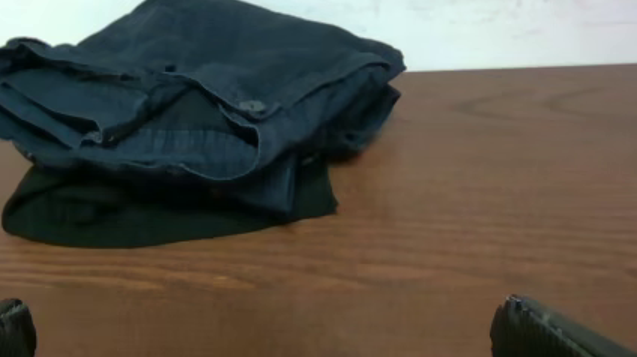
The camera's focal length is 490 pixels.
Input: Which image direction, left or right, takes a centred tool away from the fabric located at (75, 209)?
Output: right
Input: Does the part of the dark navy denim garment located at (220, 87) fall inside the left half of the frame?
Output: yes
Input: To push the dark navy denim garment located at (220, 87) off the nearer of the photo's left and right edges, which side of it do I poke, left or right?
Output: right
